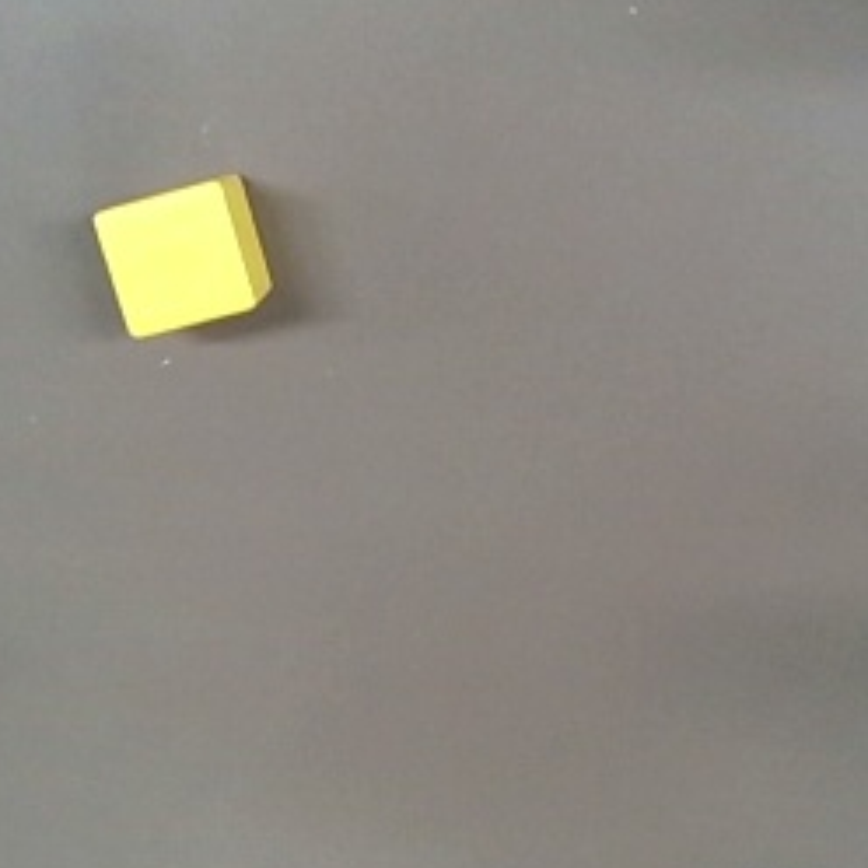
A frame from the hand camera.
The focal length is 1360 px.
**Question:** Compared to 3 cm, is the yellow block at (180, 246) wider?
**Answer:** yes

